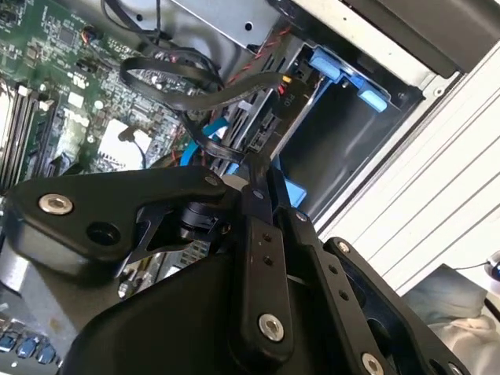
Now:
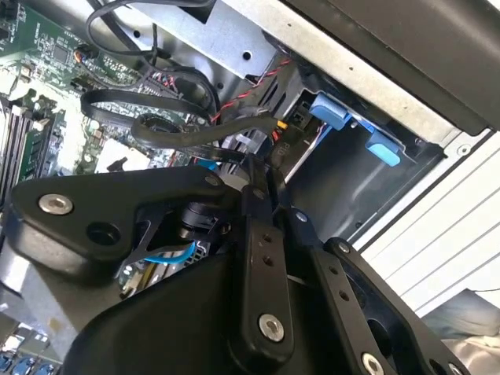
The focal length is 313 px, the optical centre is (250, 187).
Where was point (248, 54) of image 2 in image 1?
[249, 25]
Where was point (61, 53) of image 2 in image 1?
[67, 36]
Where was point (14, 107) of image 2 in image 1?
[21, 87]
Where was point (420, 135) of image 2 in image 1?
[402, 78]
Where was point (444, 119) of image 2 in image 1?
[422, 64]
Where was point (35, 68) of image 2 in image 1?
[41, 50]
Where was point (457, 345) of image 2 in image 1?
[443, 328]
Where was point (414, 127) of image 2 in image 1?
[397, 71]
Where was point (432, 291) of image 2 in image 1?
[418, 263]
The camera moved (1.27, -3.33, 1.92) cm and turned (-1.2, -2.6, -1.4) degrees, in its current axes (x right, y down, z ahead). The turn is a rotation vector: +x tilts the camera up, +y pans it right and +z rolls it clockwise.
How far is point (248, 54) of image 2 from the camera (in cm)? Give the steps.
In image 1: (249, 25)
Lens distortion: small
Corrected for the turn = (249, 25) rotated by (1.2, 2.6, 1.4) degrees = (267, 17)
Shift in y = 17 - 54 = -37 px
Pixels from centre = 17 - 187 = -170 px
Depth = (focal length · move down - pixels from centre · move ahead) / shift = (313 · (-3.33) - (-170) · 1.92) / (-37) = (-1042.29 - (-326.4)) / (-37) = -715.89 / (-37) = 19.3 cm
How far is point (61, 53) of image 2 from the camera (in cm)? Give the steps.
In image 1: (67, 36)
Lens distortion: small
Corrected for the turn = (67, 36) rotated by (1.2, 2.6, 1.4) degrees = (88, 27)
Shift in x = 88 - 61 = 27 px
Pixels from centre = 88 - 250 = -162 px
Depth = (focal length · move right - pixels from centre · move ahead) / shift = (313 · 1.27 - (-162) · 1.92) / 27 = (397.51 - (-311.04)) / 27 = 708.55 / 27 = 26.2 cm
